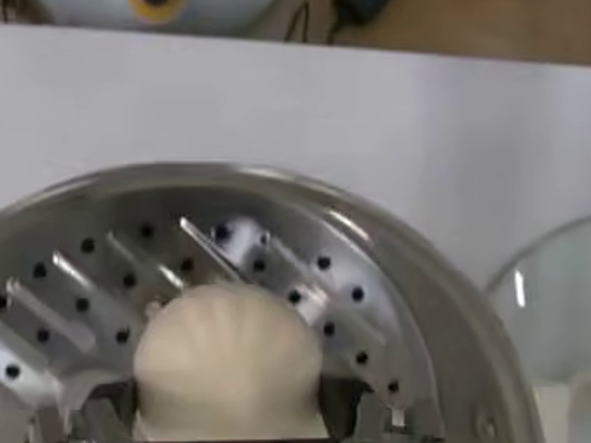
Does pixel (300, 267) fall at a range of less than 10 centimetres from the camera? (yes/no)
no
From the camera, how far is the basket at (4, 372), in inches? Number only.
9.8
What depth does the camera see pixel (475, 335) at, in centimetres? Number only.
24.6
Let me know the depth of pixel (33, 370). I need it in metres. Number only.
0.253
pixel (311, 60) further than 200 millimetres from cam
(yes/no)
yes
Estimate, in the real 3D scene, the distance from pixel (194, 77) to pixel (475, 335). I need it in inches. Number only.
10.5
